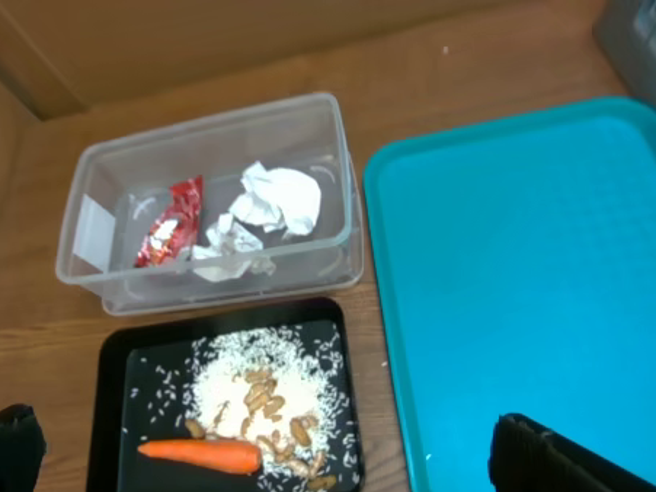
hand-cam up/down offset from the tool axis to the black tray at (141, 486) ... down by 34.2 cm
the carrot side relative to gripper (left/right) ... left
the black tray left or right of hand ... left
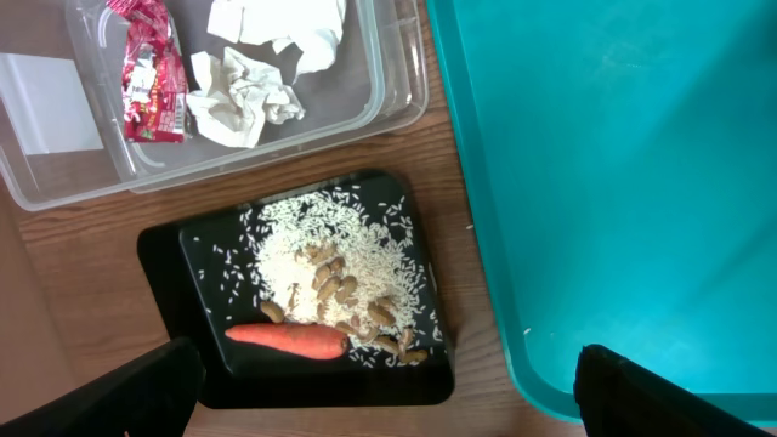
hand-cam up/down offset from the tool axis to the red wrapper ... up by 2.6 cm
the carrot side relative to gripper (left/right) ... left
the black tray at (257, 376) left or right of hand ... left
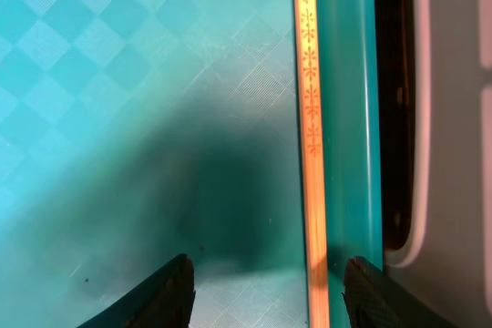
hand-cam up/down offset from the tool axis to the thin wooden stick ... up by 7.2 cm
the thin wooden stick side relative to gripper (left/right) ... right
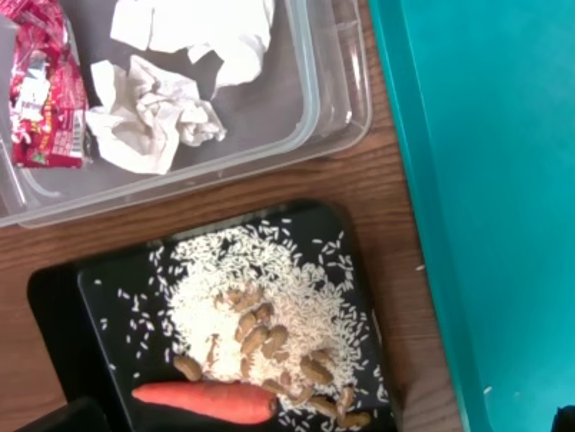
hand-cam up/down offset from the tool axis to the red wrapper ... up by 2.6 cm
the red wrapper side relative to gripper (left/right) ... left
